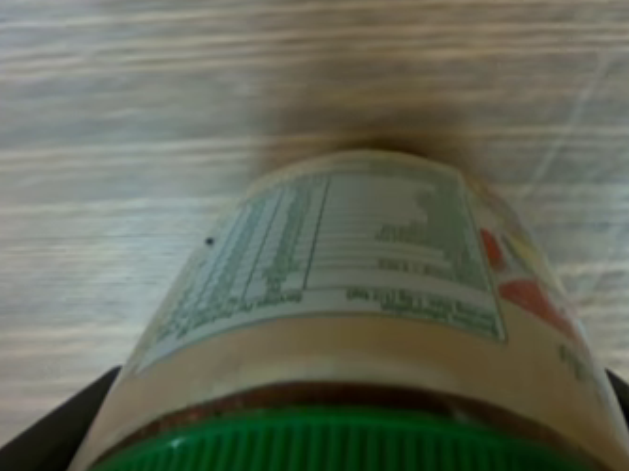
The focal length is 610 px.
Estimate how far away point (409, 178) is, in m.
0.099
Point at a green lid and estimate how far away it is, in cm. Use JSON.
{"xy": [306, 460], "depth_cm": 5.0}
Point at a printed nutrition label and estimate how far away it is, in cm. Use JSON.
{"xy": [349, 242], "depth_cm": 7.4}
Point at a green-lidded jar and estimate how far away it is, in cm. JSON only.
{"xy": [364, 375], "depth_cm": 5.6}
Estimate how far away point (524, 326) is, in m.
0.068
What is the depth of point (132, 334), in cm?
14.6
